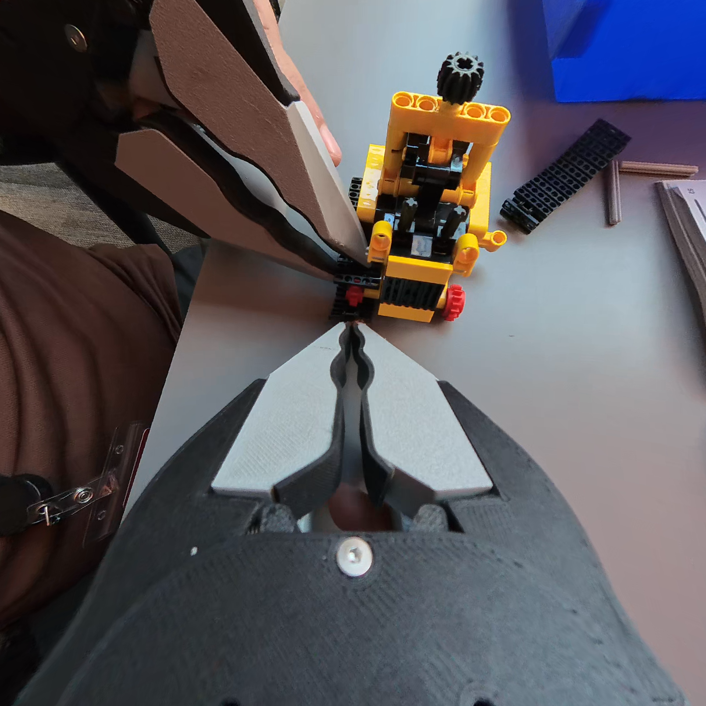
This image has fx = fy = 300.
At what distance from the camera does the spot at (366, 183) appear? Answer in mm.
129

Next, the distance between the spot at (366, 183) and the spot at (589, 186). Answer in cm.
13.6

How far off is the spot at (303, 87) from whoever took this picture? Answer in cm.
11.4

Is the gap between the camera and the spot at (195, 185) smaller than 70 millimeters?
No.

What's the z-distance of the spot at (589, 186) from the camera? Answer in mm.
168

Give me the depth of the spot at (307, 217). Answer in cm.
11.8

